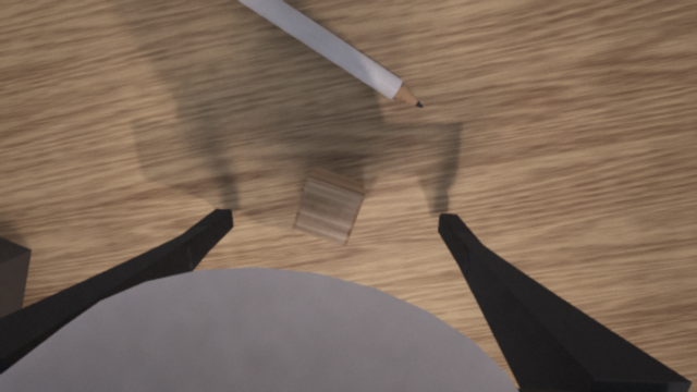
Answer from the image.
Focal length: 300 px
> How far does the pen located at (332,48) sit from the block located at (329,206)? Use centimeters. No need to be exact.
6
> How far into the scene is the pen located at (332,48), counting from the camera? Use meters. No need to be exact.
0.12
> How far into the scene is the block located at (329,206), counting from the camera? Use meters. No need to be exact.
0.12
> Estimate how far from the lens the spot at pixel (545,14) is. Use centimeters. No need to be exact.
12
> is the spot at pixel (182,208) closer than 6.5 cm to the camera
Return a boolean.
false
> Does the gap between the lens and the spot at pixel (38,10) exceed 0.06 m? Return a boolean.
true
